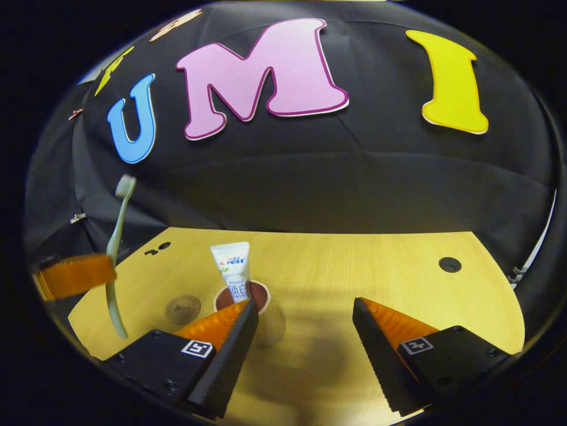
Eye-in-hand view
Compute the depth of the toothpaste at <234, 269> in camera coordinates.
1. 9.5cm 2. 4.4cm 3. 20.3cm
3. 20.3cm
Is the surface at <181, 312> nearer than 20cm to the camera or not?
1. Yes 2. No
2. No
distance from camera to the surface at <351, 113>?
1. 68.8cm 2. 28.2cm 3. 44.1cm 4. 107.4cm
2. 28.2cm
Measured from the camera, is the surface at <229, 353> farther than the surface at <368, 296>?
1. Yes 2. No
2. No
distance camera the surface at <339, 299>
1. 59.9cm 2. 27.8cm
2. 27.8cm
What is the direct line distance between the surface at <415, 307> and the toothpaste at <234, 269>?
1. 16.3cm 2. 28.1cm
2. 28.1cm
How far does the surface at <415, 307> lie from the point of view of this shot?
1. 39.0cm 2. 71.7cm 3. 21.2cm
3. 21.2cm
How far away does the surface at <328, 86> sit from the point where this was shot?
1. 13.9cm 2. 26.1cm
2. 26.1cm
